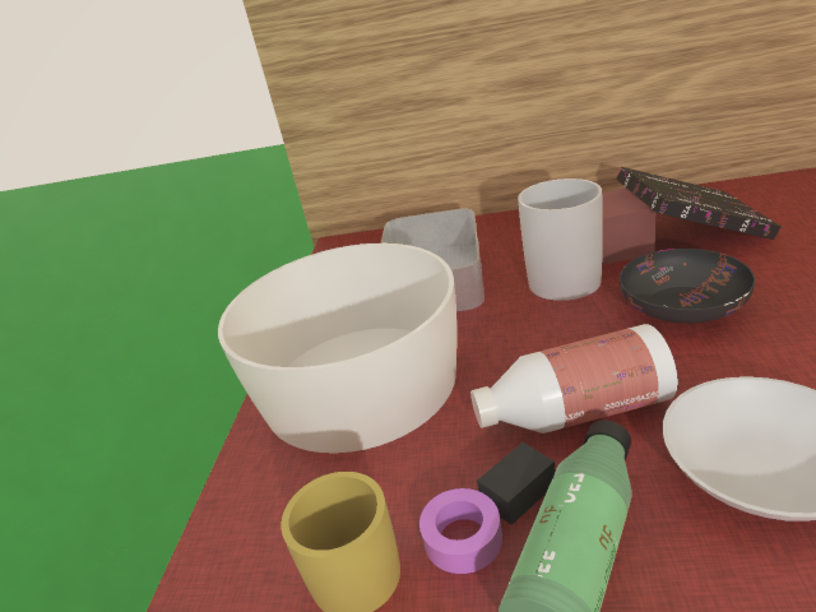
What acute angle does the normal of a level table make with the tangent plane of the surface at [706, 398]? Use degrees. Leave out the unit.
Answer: 34
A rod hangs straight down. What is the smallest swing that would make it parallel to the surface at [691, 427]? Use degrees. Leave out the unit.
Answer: 50
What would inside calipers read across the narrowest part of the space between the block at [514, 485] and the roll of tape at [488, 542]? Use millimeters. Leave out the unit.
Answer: 3
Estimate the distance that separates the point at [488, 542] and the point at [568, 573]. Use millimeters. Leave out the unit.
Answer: 69
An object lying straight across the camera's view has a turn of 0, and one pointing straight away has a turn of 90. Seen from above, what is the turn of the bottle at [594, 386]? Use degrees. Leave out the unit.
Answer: 10
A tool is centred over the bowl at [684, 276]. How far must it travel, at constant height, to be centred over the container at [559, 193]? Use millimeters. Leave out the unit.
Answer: 127
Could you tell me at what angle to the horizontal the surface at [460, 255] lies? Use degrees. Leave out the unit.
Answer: 0
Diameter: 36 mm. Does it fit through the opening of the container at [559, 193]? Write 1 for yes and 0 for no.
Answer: 1
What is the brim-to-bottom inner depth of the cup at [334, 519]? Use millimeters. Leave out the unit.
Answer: 59
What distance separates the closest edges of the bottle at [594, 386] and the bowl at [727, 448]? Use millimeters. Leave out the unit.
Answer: 7
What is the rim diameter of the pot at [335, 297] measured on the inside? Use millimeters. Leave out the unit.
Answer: 203
